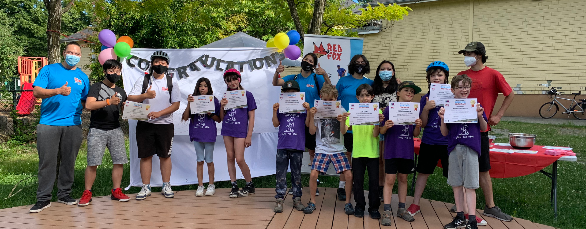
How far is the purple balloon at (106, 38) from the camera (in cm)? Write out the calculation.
Opposite edges: (107, 29), (107, 46)
True size ≈ 23.4 cm
Size in the image = 46 - 29 = 17 px
Focal length ≈ 370 px
Depth = focal length · true size / size in the image = 370 · 23.4 / 17 = 509.3 cm
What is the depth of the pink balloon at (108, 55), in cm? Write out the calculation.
Opposite edges: (98, 60), (115, 54)
True size ≈ 24.1 cm
Size in the image = √((115 - 98)² + (60 - 54)²) = 18 px
Depth = focal length · true size / size in the image = 370 · 24.1 / 18 = 495.4 cm
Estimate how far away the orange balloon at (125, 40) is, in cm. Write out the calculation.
Opposite edges: (117, 39), (133, 46)
True size ≈ 23.8 cm
Size in the image = √((133 - 117)² + (46 - 39)²) = 17 px
Depth = focal length · true size / size in the image = 370 · 23.8 / 17 = 518.0 cm
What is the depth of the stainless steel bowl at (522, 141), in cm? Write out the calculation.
Opposite edges: (509, 140), (535, 141)
True size ≈ 31.0 cm
Size in the image = √((535 - 509)² + (141 - 140)²) = 26 px
Depth = focal length · true size / size in the image = 370 · 31.0 / 26 = 441.2 cm
